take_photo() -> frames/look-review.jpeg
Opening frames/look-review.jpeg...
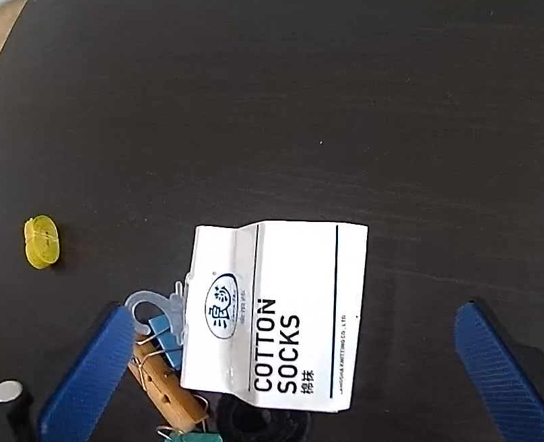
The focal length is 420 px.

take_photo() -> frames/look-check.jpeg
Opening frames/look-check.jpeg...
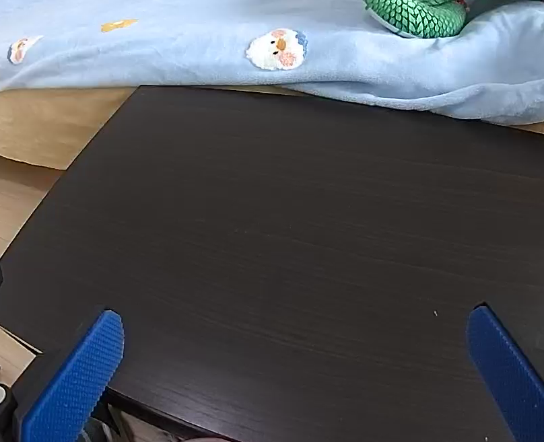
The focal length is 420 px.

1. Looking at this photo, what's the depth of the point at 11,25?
Close to 0.837m.
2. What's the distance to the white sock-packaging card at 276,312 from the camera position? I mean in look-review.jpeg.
The white sock-packaging card at 276,312 sits about 0.136m away.
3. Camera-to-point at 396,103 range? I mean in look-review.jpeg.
Maybe 0.179m.
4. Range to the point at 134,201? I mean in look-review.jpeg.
0.215m.
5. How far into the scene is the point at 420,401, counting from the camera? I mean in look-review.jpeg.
Roughly 0.145m.
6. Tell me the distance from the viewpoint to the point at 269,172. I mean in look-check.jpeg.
Somewhere near 0.423m.
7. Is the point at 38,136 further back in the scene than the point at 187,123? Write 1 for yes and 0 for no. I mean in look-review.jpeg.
1
